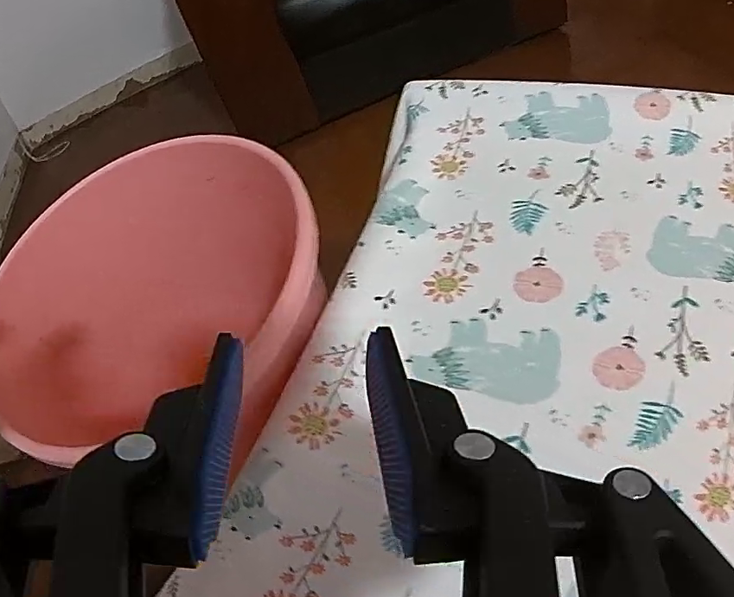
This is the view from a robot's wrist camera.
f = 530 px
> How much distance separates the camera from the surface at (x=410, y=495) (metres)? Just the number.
0.080
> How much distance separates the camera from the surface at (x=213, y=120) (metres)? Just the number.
1.377
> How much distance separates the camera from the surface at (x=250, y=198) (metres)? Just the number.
0.335
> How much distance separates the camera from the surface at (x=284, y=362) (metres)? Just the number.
0.236
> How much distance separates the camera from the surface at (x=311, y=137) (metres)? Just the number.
1.214
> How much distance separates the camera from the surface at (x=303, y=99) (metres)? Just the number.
1.121
